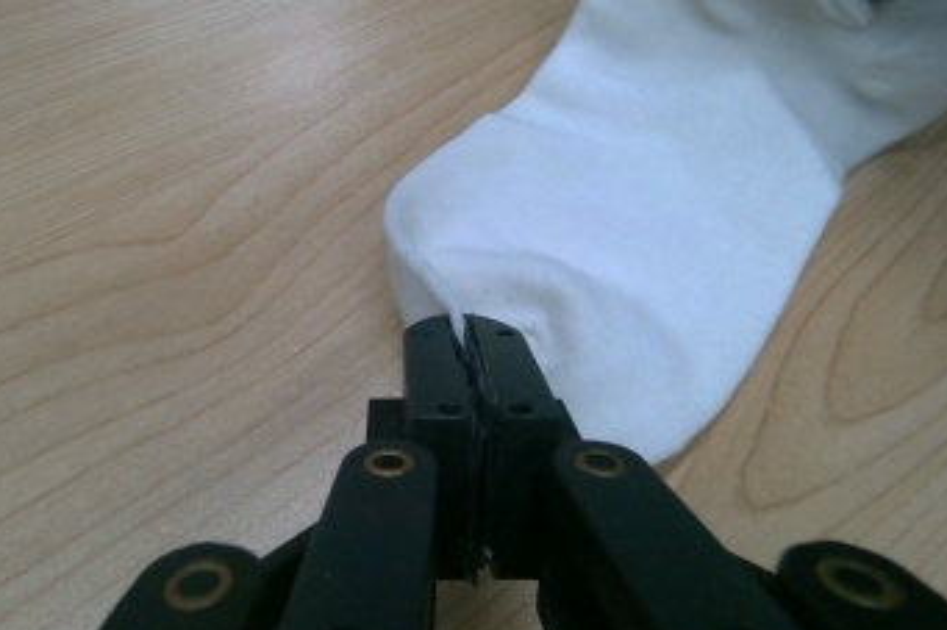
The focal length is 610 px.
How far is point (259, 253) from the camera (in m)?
0.133
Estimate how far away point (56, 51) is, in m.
0.165
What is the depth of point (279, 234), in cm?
13.6
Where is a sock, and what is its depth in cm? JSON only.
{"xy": [667, 209], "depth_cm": 13.0}
